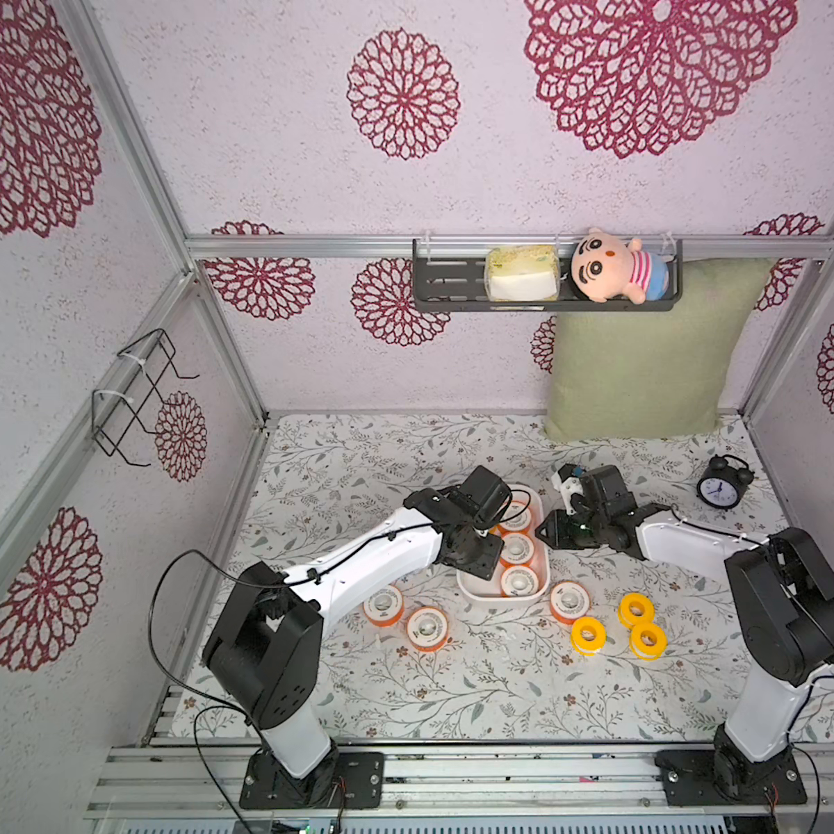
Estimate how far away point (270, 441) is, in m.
1.21
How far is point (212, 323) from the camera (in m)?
1.05
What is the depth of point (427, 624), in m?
0.90
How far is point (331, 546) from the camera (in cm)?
101.5
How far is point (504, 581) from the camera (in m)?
0.94
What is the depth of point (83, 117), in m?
0.73
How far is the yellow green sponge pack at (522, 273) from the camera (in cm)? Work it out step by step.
Actual size ≈ 13.3 cm
Edge pixels: (485, 273), (560, 273)
Size in pixels = 560 − 485 = 75 px
Focal length ≈ 520 px
Distance = focal length × actual size / size in pixels = 520 × 13.3 / 75 = 92.2 cm
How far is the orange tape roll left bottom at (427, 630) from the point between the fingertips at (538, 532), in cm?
26.5
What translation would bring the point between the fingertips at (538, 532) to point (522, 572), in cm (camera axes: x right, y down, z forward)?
-3.1, 7.0, -1.8
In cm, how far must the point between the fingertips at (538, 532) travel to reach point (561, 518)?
10.6
